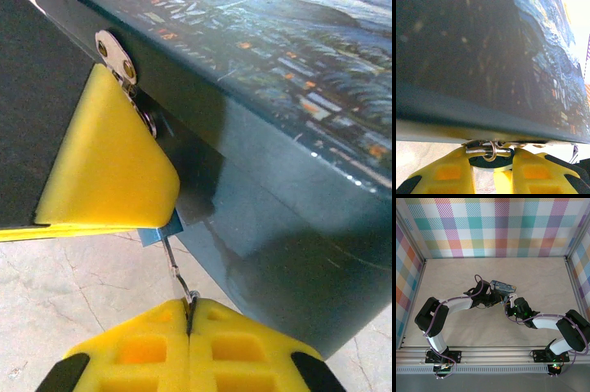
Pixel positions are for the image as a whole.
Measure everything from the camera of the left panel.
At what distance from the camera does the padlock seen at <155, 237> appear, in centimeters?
10.1 cm.
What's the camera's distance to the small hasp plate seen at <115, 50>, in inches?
3.5 in.
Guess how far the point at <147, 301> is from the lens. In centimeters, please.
16.4 cm.
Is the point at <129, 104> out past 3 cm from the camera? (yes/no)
Yes.
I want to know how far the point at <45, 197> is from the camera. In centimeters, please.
5.4 cm.
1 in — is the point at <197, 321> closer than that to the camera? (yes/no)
No.
